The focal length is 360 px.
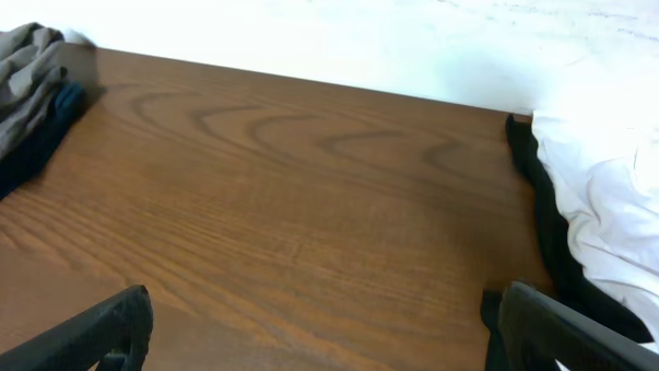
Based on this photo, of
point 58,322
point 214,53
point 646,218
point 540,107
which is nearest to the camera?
point 646,218

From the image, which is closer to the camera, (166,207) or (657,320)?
(657,320)

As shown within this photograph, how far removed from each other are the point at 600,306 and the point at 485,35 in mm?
281

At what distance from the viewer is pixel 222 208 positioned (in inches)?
17.09

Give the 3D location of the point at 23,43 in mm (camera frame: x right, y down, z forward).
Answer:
(-462, -214, 519)

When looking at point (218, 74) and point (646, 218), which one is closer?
point (646, 218)

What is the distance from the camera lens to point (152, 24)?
51.7 cm

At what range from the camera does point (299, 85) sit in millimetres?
522

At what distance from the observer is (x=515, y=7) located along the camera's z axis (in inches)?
13.33

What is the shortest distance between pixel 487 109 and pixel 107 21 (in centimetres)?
58.5

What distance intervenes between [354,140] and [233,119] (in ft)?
0.586

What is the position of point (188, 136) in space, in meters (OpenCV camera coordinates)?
(-0.200, -0.070, 0.497)

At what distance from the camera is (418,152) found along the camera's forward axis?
1.463ft

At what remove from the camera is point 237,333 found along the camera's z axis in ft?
1.181

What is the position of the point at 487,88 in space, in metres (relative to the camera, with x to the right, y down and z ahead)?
(0.194, -0.119, 0.436)

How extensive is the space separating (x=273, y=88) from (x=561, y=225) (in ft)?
1.329

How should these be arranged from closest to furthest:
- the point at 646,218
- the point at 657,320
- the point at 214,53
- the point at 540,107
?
the point at 657,320 → the point at 646,218 → the point at 540,107 → the point at 214,53

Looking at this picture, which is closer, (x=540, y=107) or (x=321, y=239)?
(x=321, y=239)

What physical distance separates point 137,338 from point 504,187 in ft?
1.342

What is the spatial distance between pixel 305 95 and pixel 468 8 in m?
0.241

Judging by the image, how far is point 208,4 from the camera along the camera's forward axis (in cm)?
44.8

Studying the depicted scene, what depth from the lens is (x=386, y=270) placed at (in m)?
0.377

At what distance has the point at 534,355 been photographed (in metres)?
0.081
